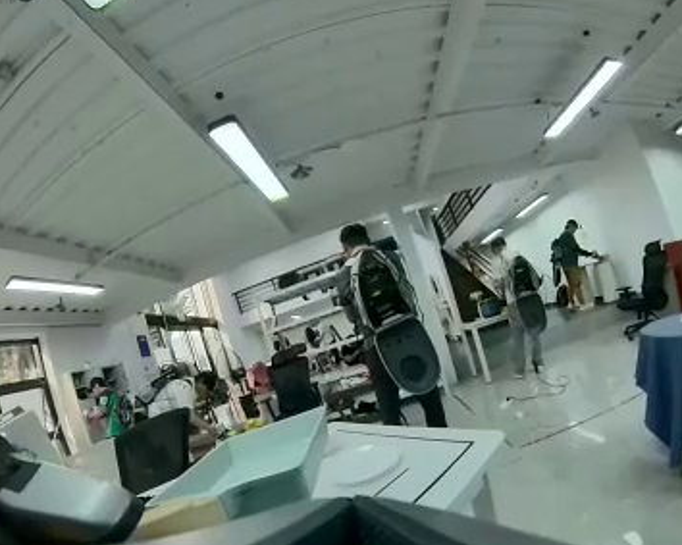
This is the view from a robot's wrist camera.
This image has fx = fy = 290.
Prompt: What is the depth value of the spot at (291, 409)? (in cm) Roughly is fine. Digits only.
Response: 291

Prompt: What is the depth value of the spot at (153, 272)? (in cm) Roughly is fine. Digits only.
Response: 384

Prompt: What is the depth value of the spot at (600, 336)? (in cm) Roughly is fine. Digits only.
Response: 297

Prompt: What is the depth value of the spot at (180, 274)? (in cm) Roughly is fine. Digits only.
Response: 435

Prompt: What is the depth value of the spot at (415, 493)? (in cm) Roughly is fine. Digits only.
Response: 33

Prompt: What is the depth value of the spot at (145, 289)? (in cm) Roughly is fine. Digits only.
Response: 424

